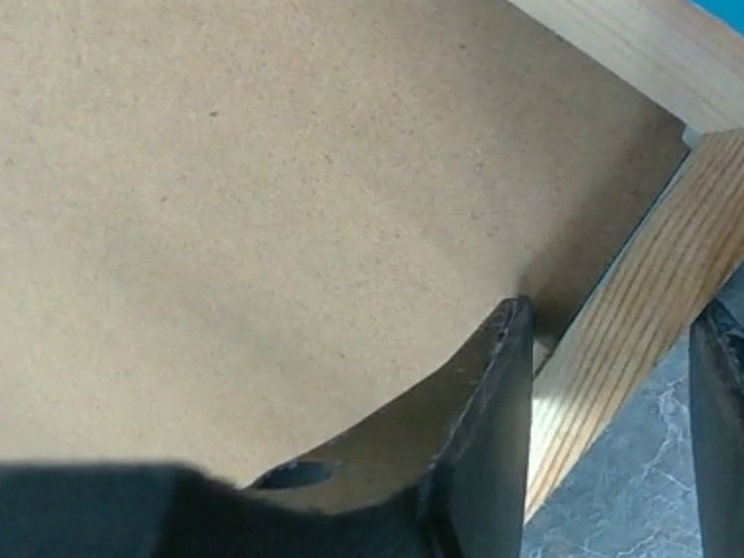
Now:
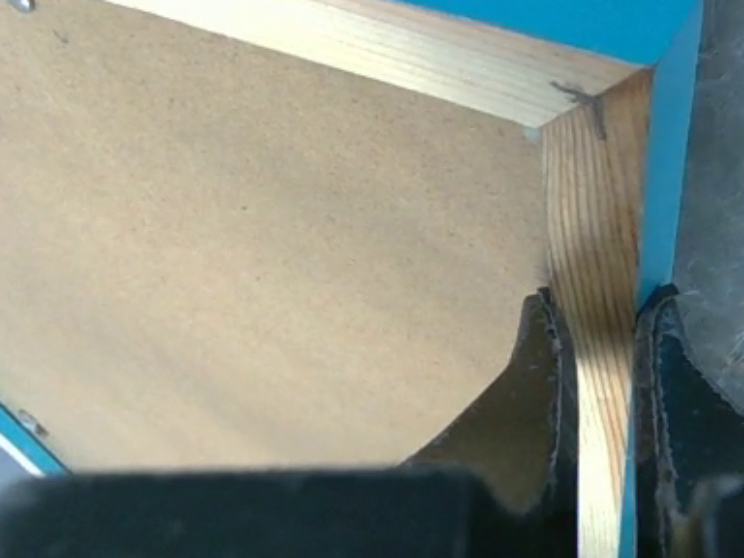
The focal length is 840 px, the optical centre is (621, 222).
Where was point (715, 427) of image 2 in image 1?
on the gripper
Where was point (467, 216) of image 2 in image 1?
moved
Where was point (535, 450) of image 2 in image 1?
on the gripper
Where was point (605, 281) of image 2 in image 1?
moved
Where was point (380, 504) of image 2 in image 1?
on the gripper
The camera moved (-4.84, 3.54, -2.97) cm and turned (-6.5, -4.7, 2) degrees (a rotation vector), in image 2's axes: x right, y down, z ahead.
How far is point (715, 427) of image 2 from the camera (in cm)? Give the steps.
In image 1: it moves with the camera, so can't triangulate
Depth ≈ 8.7 cm
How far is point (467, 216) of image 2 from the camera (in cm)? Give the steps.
In image 1: it moved, so can't triangulate
Depth ≈ 14.5 cm
